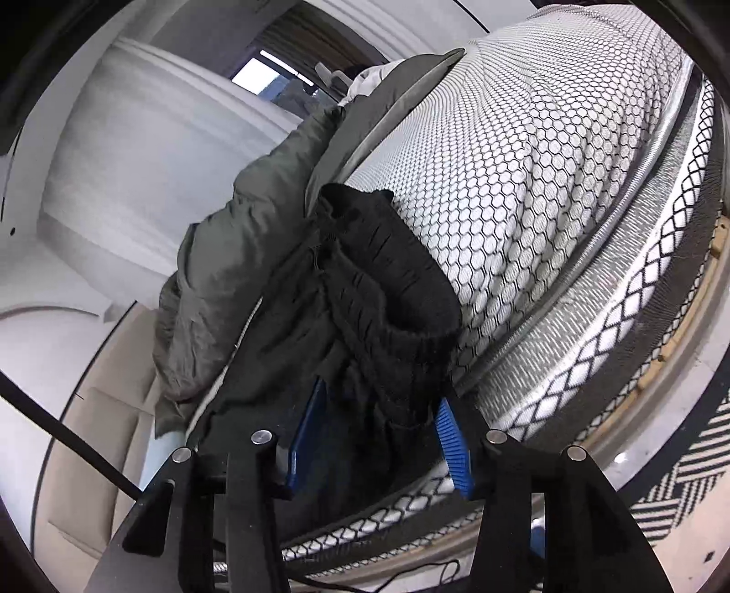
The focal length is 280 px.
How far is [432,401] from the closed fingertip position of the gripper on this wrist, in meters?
0.027

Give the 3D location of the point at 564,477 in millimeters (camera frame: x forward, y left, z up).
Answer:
(53, -49, -44)

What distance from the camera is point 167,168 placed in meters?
1.294

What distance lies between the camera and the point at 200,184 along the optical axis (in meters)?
1.466

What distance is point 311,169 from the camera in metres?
0.640

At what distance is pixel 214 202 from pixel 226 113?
24.17 inches

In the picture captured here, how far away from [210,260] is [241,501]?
0.757 m

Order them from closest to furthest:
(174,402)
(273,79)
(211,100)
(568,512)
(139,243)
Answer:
(568,512) → (174,402) → (211,100) → (139,243) → (273,79)

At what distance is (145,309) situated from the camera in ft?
5.585

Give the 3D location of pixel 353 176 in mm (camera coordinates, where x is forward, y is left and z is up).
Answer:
(558, 52, 290)

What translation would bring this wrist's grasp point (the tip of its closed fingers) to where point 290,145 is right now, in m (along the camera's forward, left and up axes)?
(0.531, 0.241, 0.497)

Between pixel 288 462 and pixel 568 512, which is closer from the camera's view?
pixel 568 512

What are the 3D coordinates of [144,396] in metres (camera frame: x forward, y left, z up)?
(1.281, 1.471, -0.532)

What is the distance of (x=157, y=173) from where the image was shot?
1.277 meters

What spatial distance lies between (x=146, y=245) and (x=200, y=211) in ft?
1.688

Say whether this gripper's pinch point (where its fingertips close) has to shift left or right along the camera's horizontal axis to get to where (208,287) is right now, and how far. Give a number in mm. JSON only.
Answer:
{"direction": "left", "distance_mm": 458}

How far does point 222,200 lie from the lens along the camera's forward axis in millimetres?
1591

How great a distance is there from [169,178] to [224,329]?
4.782 feet

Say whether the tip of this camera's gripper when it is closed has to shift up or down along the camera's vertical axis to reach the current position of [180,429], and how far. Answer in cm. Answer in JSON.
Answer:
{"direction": "down", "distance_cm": 46.4}

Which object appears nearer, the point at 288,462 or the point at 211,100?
the point at 288,462

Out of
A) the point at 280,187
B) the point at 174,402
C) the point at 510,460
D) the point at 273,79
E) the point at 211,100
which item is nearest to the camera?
the point at 510,460

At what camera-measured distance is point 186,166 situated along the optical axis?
1.351 metres

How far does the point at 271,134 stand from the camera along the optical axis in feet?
4.718

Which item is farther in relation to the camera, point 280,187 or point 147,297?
point 147,297

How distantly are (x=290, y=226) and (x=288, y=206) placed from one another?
0.164 ft

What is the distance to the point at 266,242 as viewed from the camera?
0.636 m

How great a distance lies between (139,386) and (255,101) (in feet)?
6.350
